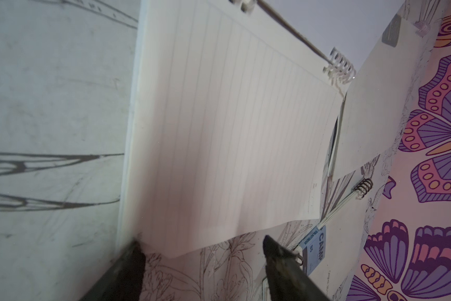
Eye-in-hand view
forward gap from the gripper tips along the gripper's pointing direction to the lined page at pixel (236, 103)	6cm
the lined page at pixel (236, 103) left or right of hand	right
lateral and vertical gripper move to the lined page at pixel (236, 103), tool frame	right 2cm / up 6cm
